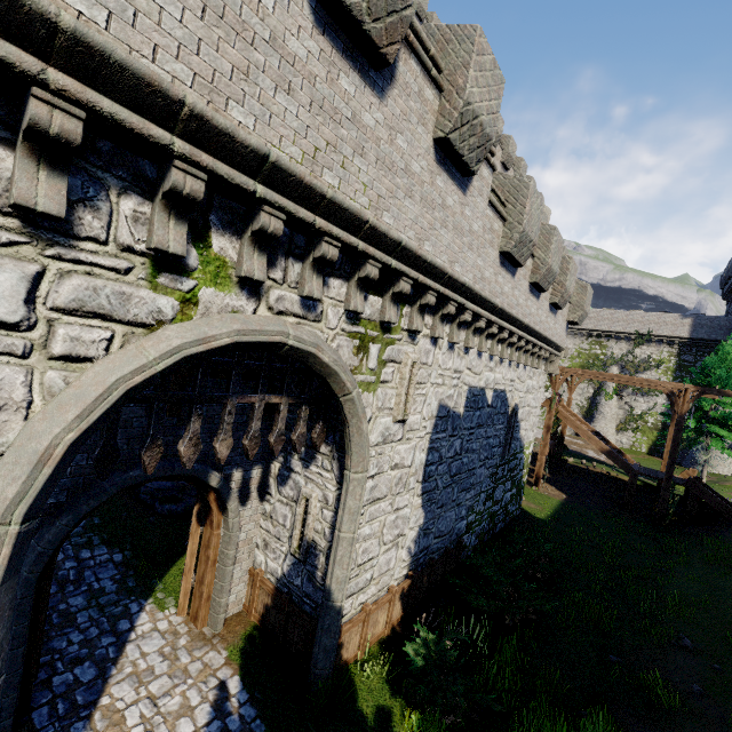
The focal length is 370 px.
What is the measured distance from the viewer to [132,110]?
10.2 ft

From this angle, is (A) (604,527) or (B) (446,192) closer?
(B) (446,192)

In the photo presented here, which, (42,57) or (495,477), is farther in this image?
(495,477)

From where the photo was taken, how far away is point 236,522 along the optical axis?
7.84 metres

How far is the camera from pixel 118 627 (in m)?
7.62

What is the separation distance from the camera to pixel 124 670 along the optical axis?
672 centimetres

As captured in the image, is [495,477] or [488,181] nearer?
[488,181]

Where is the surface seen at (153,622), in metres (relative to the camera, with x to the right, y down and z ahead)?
(-4.57, 5.54, 7.89)

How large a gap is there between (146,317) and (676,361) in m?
52.6

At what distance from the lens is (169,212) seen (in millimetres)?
3670

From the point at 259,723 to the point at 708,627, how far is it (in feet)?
41.6

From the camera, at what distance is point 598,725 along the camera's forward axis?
24.0ft

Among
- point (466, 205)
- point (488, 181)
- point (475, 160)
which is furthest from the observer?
point (488, 181)

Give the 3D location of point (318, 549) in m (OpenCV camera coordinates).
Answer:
(-0.97, 3.75, 7.48)

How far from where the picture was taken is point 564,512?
19.5 m

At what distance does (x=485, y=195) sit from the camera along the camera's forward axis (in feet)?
27.3

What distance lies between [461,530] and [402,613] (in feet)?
12.5

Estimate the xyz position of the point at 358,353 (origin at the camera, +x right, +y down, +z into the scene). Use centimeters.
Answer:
(-13, -21, 653)

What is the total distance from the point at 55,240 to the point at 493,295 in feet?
29.6

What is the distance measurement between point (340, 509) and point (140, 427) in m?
3.83

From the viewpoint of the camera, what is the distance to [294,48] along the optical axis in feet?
13.3

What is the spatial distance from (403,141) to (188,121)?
3.50 m

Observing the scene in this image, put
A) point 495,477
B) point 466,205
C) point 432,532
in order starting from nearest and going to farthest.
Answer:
point 466,205 → point 432,532 → point 495,477
